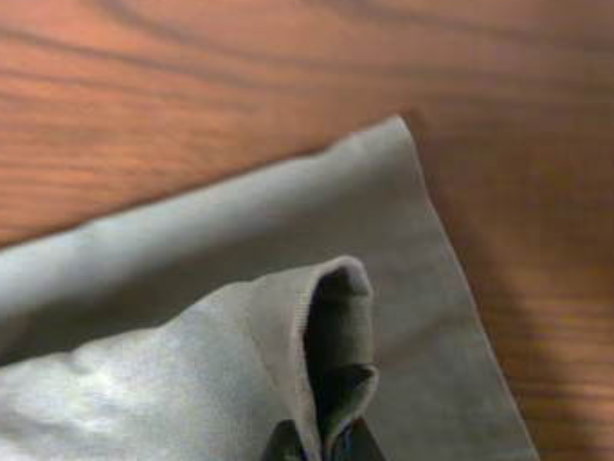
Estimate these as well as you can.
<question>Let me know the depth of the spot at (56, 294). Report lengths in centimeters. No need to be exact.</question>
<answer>approximately 24 centimeters</answer>
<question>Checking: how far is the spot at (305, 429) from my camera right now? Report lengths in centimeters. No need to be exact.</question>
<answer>approximately 9 centimeters</answer>
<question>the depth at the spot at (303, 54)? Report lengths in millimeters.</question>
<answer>approximately 252 millimeters</answer>
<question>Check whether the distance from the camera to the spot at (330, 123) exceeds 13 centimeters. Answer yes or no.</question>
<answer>yes</answer>
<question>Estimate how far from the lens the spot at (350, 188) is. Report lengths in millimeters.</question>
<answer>approximately 238 millimeters</answer>
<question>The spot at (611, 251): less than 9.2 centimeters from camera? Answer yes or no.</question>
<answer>no</answer>
